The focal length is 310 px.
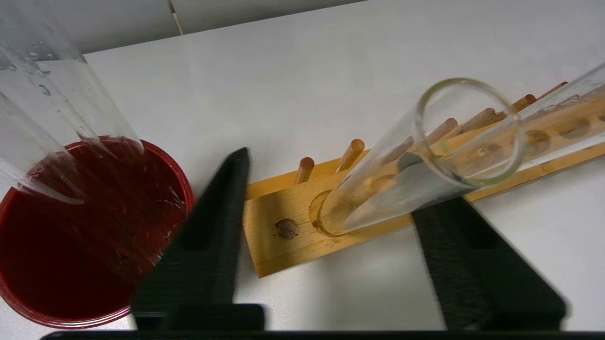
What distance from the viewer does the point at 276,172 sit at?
0.776 ft

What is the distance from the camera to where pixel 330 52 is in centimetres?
27.9

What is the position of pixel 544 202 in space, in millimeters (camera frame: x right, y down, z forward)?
(201, 28, 247)

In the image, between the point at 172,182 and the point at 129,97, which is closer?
the point at 172,182

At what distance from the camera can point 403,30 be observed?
295mm

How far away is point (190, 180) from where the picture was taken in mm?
229

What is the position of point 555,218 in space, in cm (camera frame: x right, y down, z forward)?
(20.6, 4.1, 24.3)

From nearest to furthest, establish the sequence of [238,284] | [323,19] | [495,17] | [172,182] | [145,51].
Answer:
[172,182], [238,284], [145,51], [323,19], [495,17]

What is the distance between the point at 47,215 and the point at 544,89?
0.390 metres

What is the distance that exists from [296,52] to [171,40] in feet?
0.365

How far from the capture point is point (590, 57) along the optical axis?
0.303m

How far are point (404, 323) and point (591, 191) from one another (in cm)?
19.9

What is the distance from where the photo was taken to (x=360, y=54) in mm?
281

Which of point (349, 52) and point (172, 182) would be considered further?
point (349, 52)

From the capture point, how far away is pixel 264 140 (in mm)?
245

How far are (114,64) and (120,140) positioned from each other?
0.159m

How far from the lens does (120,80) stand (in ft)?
0.829

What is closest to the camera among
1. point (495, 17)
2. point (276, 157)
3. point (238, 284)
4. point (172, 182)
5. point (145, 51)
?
point (172, 182)

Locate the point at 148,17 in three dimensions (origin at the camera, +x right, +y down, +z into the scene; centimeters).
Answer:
(-12.6, -12.6, 25.3)

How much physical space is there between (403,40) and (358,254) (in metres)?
0.206

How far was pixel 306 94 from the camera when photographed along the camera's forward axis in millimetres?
262

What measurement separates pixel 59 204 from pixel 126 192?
0.028m

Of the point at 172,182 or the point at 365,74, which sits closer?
the point at 172,182
